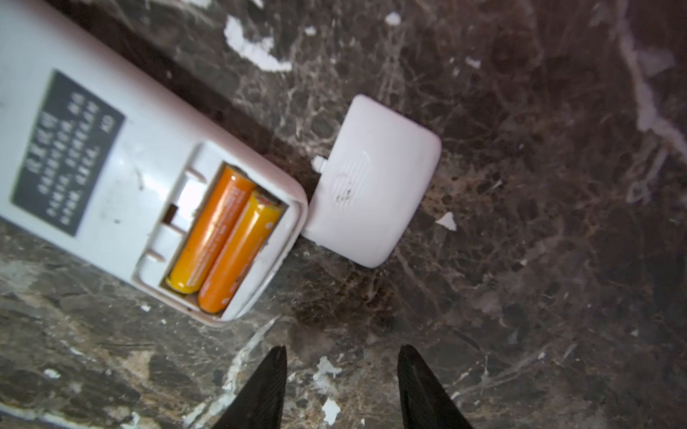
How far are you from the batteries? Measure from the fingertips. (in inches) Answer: 2.4 in.
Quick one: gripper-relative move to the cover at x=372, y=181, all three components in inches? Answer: 0.5 in right / 2.5 in up / 0.7 in forward.
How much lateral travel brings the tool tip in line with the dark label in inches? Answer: 2.7 in left.
